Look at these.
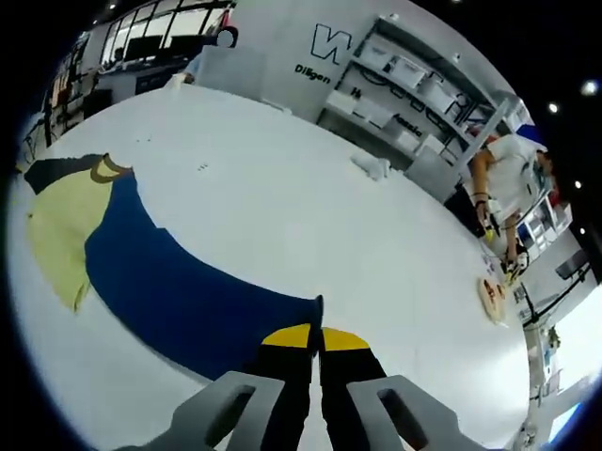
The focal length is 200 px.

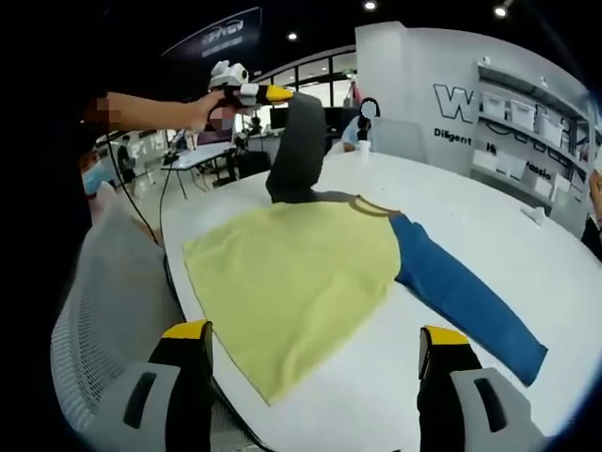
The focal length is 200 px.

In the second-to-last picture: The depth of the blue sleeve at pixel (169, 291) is 6.9in.
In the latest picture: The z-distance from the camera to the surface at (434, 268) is 11.0in.
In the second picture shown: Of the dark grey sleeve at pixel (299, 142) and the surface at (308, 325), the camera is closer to the surface at (308, 325).
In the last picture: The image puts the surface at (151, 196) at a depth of 117.5in.
